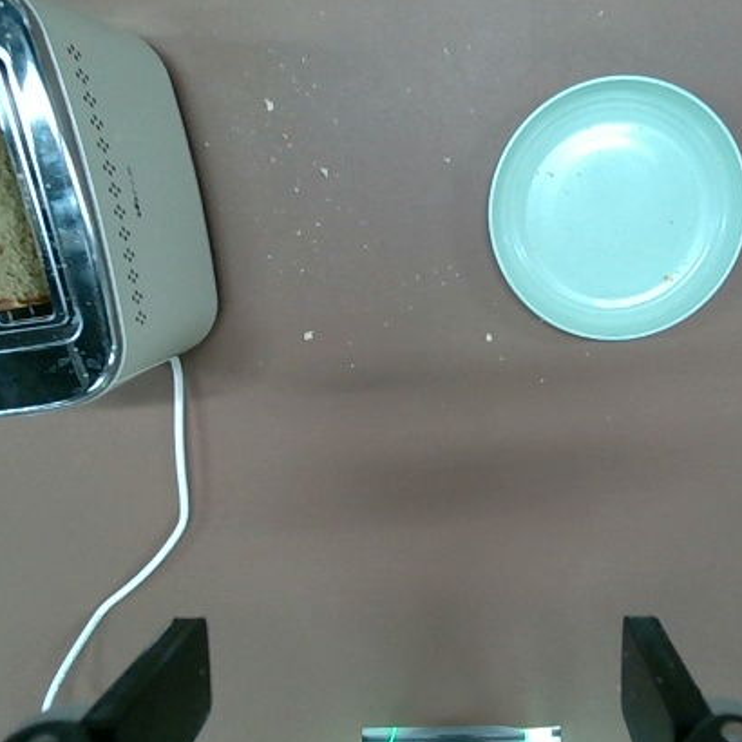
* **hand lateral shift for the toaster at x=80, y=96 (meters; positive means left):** 0.21
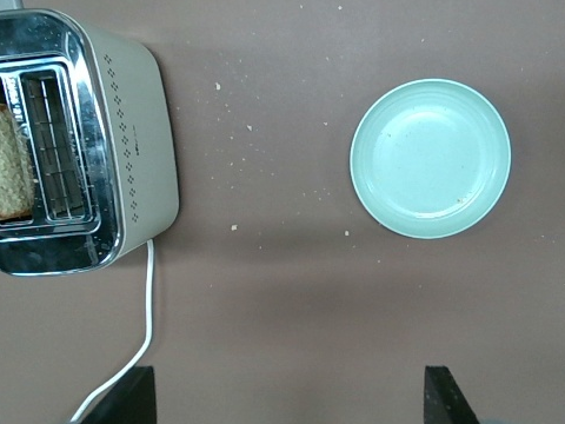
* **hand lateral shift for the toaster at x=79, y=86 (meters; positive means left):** 0.21
